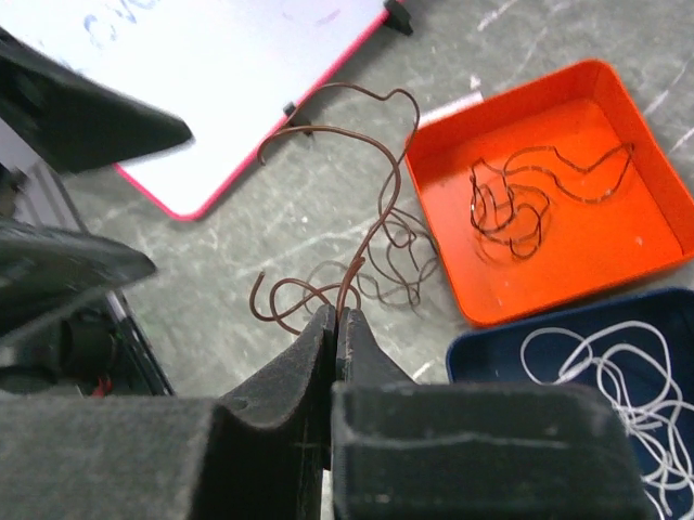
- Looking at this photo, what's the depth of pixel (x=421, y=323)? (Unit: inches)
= 16.6
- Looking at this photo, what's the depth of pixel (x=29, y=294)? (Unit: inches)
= 6.7
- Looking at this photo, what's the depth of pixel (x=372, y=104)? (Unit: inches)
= 19.8
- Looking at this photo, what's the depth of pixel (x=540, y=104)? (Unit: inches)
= 16.7
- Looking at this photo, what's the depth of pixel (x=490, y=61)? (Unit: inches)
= 18.6
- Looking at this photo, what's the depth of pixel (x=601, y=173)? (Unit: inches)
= 16.0
